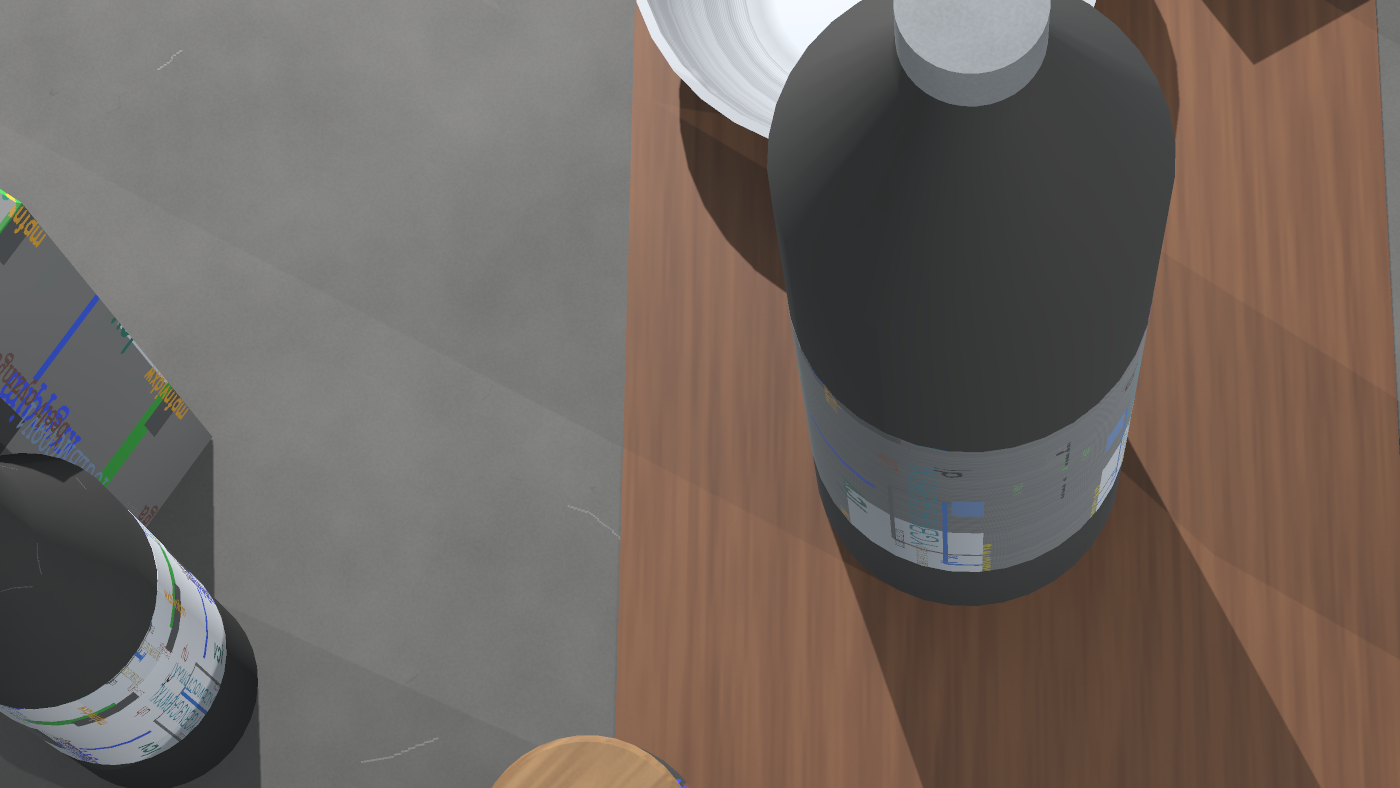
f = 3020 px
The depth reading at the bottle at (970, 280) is 62.6 centimetres.
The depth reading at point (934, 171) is 60.8 centimetres.
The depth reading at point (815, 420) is 77.3 centimetres.
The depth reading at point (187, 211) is 91.8 centimetres.
